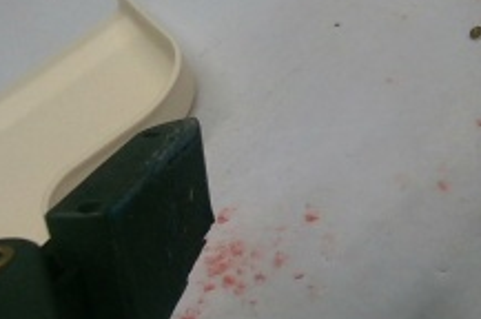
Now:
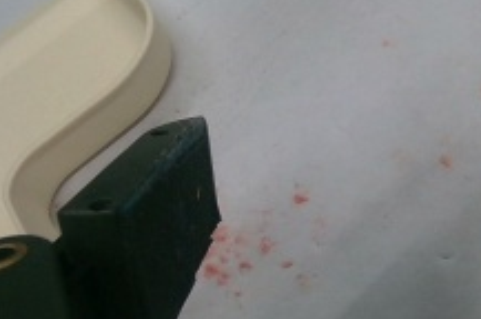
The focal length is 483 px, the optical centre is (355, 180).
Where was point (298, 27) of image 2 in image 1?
[310, 65]
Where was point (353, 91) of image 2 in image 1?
[360, 123]
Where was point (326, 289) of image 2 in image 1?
[334, 298]
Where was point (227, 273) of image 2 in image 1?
[243, 284]
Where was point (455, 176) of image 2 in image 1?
[452, 198]
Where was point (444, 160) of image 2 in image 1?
[442, 184]
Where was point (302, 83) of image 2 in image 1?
[314, 114]
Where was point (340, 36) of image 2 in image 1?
[348, 74]
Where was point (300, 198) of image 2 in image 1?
[311, 217]
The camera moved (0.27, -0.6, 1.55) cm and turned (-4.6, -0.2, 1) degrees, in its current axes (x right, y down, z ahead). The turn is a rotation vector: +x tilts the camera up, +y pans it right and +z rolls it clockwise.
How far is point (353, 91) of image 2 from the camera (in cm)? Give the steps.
In image 1: (360, 123)
Lens distortion: small
With the camera's turn undone = (360, 123) rotated by (4.6, 0.2, -1) degrees = (360, 83)
Disparity in y = 83 − 91 = -8 px, too small to triangulate
Depth ≈ 16.4 cm
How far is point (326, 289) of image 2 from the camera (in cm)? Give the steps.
In image 1: (334, 298)
Lens distortion: small
With the camera's turn undone = (334, 298) rotated by (4.6, 0.2, -1) degrees = (338, 258)
Disparity in y = 258 − 289 = -31 px
Pixels from centre = 258 − 180 = 78 px
Depth = (focal length × move down − pixels from centre × move ahead) ÷ disparity = (483 × (-0.6) − 78 × 1.55) ÷ (-31) = (-289.8 − 120.9) ÷ (-31) = -410.7 ÷ (-31) = 13.2 cm
